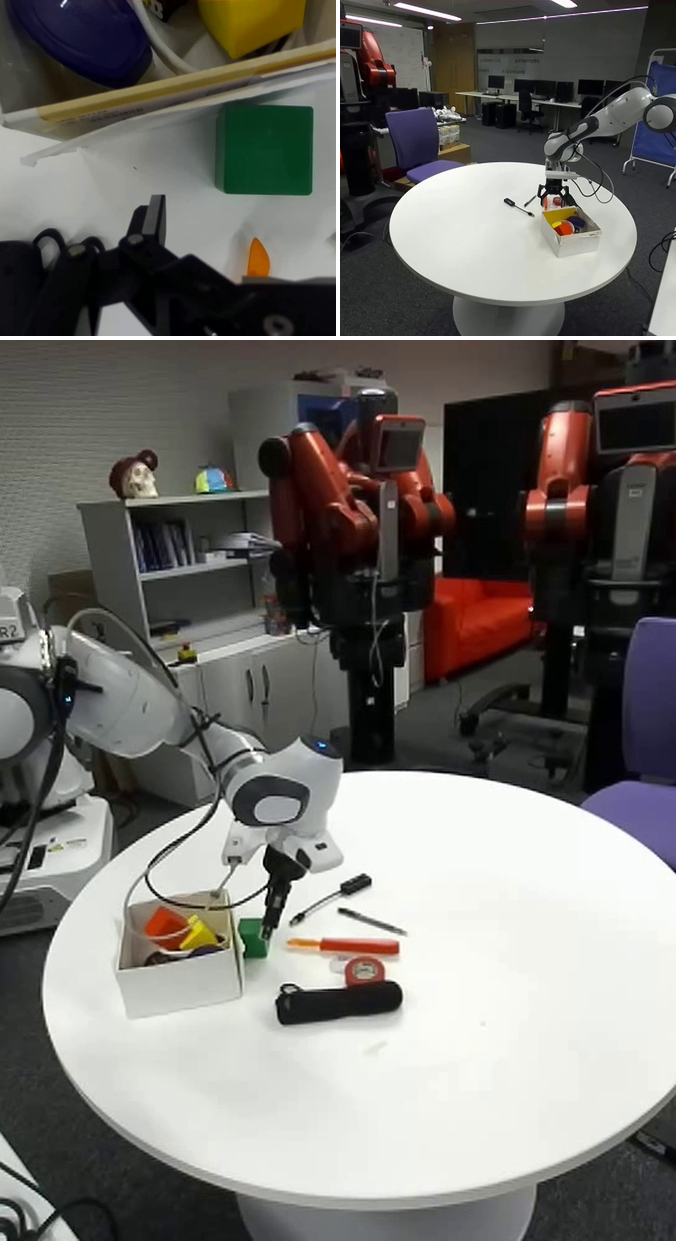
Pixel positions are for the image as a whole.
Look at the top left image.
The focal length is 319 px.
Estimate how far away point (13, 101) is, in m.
0.137
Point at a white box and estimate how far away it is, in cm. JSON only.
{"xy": [193, 88], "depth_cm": 13.2}
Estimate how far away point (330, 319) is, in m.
0.076
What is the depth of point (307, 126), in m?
0.175
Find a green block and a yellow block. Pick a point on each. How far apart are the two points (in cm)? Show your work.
Green block: pixel (268, 149), depth ~ 17.4 cm
Yellow block: pixel (254, 24), depth ~ 18.2 cm
Offset in the image plane ~ 7.2 cm
Depth offset = 18.2 - 17.4 = 0.8 cm
Straight-line distance = sqrt(offset in the image plane**2 + depth offset**2) = sqrt(7.2**2 + 0.8**2) = 7.2 cm
